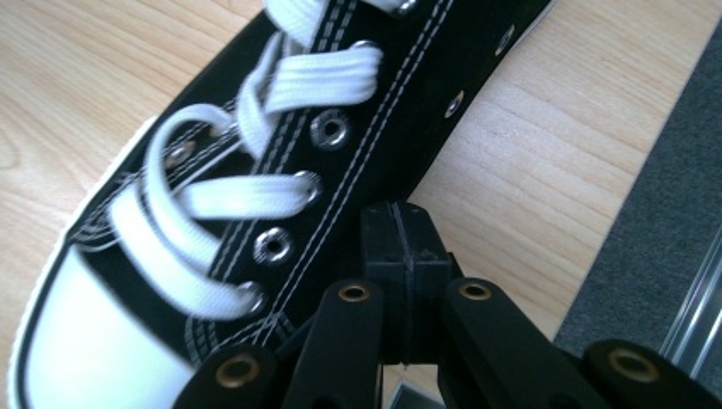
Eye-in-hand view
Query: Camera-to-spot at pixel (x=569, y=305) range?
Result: 0.142m
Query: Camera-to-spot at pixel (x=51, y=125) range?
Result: 0.153m
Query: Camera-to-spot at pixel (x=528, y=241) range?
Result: 0.145m
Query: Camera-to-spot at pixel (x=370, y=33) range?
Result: 0.083m
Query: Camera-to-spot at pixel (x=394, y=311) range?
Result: 0.077m
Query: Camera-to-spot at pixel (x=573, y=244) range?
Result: 0.145m
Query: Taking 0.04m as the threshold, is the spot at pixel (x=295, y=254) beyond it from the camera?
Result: Yes
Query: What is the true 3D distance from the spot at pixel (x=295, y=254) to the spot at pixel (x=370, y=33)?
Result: 0.055m
